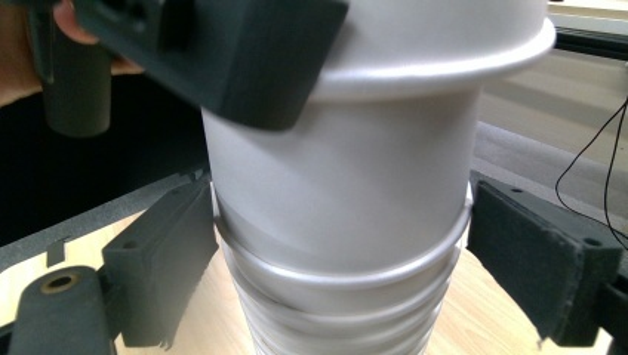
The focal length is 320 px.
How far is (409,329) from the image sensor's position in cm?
9.2

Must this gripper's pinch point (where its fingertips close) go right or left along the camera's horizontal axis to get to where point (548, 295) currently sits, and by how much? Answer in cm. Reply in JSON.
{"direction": "right", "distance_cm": 4.3}

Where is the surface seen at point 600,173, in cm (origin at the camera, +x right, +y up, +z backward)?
(105.9, 1.2, -117.8)

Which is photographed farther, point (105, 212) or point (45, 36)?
point (105, 212)

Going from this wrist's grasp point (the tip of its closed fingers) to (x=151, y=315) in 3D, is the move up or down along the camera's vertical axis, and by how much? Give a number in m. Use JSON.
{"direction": "down", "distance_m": 0.022}

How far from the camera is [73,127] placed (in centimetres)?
13.5

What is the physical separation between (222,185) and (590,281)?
0.080 metres

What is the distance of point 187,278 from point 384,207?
0.049m

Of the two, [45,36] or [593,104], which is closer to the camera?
[45,36]

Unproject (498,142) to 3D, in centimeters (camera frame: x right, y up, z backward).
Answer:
(92.5, 17.2, -160.2)

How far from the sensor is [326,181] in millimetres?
61

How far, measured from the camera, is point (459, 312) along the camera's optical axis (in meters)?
0.345

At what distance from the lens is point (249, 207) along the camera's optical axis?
71 mm

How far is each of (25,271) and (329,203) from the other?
0.549 metres

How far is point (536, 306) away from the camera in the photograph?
7.3 centimetres

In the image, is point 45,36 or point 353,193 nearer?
point 353,193

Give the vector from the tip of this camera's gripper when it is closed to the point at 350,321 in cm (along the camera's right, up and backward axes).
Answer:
(0.1, -3.1, 3.0)

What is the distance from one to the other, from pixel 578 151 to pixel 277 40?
1521 millimetres

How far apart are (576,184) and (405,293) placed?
1563mm

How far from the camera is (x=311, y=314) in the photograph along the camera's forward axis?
82 millimetres

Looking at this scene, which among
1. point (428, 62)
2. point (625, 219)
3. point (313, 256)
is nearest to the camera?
point (428, 62)

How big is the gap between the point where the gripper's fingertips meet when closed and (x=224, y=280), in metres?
0.333

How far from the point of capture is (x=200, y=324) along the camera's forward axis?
0.355m

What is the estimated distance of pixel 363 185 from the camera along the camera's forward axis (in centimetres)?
6.2

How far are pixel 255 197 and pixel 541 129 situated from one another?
4.991 ft

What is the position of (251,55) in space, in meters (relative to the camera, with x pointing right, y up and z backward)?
(-0.009, 0.017, -0.045)

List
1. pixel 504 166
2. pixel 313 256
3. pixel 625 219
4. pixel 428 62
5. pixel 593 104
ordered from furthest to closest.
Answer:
1. pixel 504 166
2. pixel 625 219
3. pixel 593 104
4. pixel 313 256
5. pixel 428 62
